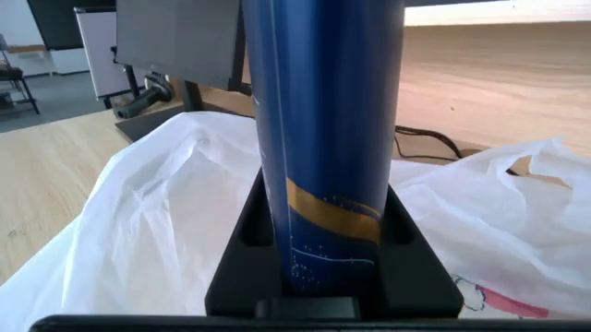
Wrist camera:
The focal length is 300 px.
- Check whether the distance from the camera to point (407, 63) is below 20 cm.
= no
- Is the gap between the camera and point (402, 131) smaller than 100 cm?
= yes
- Straight-line distance, point (407, 63) to point (402, 131)? [centimetres] Roughly is fine.
= 10
